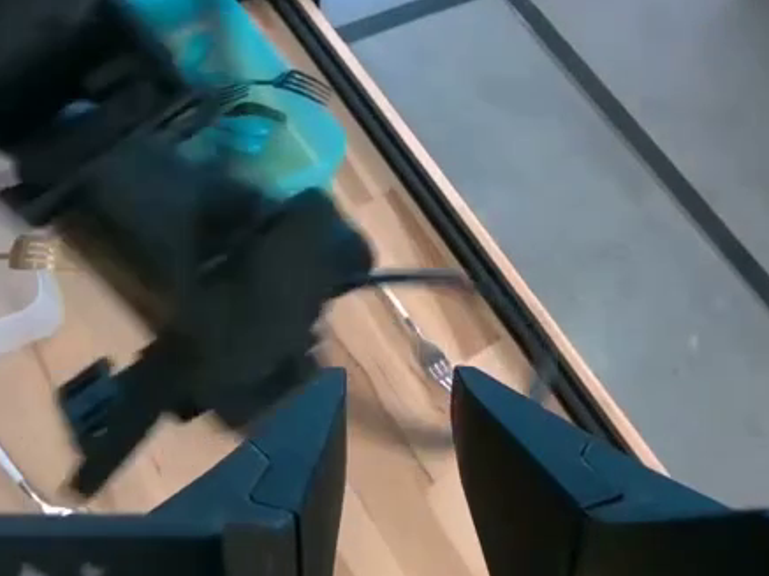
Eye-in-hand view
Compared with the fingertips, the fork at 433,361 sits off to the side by 53 mm to the right.
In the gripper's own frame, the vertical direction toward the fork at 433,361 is down.
